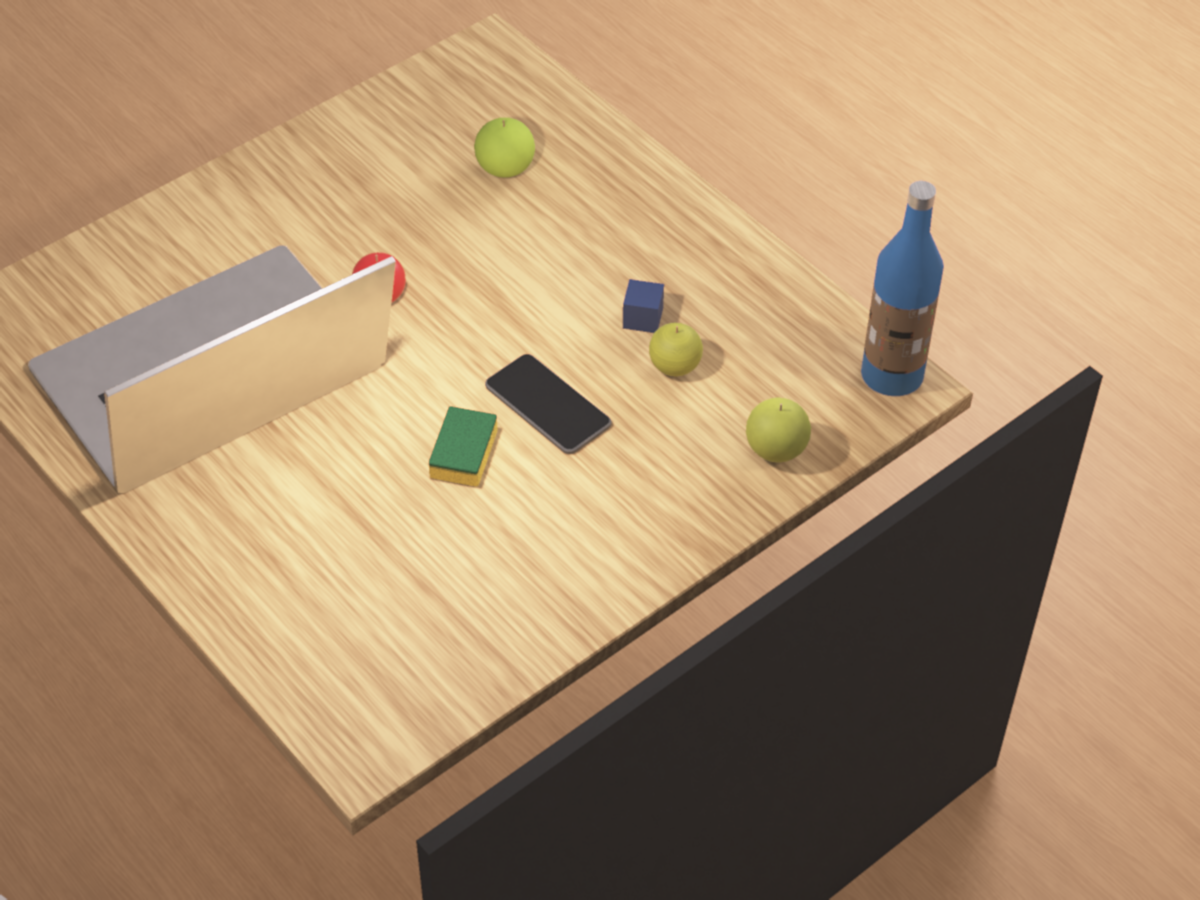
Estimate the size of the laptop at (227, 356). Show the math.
Physical span ≈ 42.8 cm
Endpoints: (71, 429), (393, 281)
Span in pixels = sqrt((393 - 71)^2 + (429 - 281)^2) = 354 px
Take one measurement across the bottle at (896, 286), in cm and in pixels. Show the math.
Physical span ≈ 7.4 cm
Endpoints: (874, 283), (938, 293)
Span in pixels = sqrt((938 - 874)^2 + (293 - 283)^2) = 65 px
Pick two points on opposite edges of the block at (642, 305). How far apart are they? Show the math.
Physical span ≈ 5.9 cm
Endpoints: (639, 330), (646, 281)
Span in pixels = sqrt((646 - 639)^2 + (330 - 281)^2) = 49 px
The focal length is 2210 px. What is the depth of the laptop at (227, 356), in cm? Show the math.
Distance = focal length * physical span / span in pixels = 2210 * 42.8 / 354 = 267.2 cm
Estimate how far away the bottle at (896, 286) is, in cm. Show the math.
Distance = focal length * physical span / span in pixels = 2210 * 7.4 / 65 = 251.6 cm
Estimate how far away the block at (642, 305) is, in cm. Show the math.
Distance = focal length * physical span / span in pixels = 2210 * 5.9 / 49 = 266.1 cm
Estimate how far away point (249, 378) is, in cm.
249.2
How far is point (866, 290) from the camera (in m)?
3.665
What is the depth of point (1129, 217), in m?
3.781
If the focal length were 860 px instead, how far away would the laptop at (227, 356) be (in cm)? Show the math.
Distance = focal length * physical span / span in pixels = 860 * 42.8 / 354 = 104.0 cm
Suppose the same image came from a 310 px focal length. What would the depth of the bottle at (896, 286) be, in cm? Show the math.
Distance = focal length * physical span / span in pixels = 310 * 7.4 / 65 = 35.3 cm
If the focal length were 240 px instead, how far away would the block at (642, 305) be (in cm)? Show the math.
Distance = focal length * physical span / span in pixels = 240 * 5.9 / 49 = 28.9 cm
